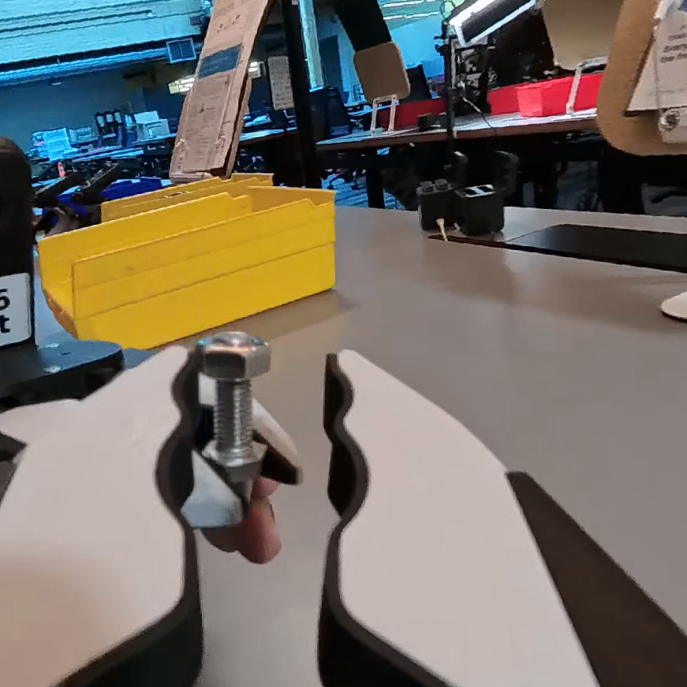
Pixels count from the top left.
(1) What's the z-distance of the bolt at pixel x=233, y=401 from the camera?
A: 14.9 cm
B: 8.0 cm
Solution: A
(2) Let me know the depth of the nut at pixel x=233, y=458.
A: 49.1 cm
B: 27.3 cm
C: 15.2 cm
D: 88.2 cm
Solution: C
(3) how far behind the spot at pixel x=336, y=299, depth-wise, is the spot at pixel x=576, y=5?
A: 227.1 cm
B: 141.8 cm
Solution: B
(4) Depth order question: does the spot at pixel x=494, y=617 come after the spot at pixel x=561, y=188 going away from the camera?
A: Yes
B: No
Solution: B
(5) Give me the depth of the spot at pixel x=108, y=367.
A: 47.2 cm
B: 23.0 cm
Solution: B
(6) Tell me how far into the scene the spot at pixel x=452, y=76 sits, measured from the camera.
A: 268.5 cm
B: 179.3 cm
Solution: A
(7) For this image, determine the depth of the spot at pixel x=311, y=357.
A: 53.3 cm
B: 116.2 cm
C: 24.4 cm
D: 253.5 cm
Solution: A
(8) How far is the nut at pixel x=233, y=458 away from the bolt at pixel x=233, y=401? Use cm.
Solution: 1.5 cm.
